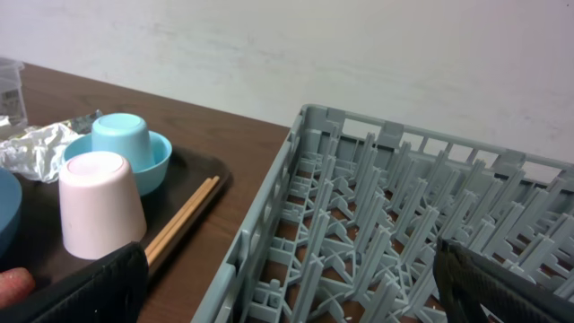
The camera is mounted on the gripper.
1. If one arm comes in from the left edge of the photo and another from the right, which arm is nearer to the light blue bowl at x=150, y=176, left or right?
Left.
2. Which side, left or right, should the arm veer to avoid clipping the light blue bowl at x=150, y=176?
Right.
